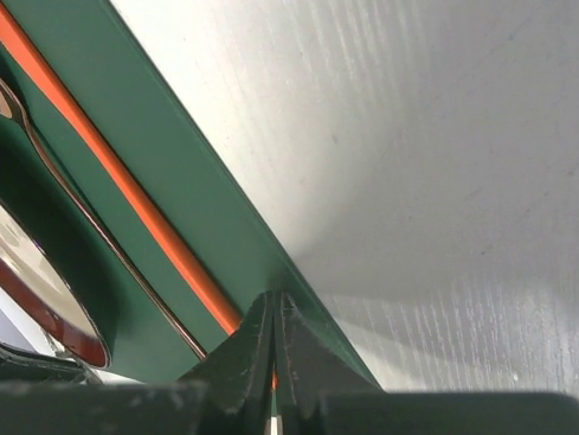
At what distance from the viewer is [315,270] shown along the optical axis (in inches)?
5.23

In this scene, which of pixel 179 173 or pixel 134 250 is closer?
pixel 179 173

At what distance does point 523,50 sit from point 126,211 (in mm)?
152

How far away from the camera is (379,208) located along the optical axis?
10.4 cm

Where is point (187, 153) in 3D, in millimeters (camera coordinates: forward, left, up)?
(136, 30, 19)

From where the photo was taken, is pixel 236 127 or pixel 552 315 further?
pixel 236 127

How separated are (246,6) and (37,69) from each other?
9.7 cm

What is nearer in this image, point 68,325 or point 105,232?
point 105,232

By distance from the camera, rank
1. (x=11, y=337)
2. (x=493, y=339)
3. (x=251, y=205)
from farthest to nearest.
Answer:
(x=11, y=337) > (x=251, y=205) > (x=493, y=339)

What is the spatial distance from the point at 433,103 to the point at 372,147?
1.7 cm

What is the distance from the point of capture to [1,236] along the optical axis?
32.0cm

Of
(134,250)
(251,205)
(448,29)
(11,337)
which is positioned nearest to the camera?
(448,29)

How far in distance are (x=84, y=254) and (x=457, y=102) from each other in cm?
20.7

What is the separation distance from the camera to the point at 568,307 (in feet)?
0.29

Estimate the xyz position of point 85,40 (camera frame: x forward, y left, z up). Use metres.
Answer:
(0.134, 0.059, 0.051)

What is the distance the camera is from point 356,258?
0.12 m

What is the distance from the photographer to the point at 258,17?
9.4cm

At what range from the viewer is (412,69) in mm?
81

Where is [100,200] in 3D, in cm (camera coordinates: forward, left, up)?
(19.2, 8.0, 0.7)

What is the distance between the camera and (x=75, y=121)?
16.0 centimetres

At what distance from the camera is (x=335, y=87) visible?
0.305 ft

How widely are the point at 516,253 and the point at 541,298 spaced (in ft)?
0.04

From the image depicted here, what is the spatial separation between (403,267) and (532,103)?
48 millimetres
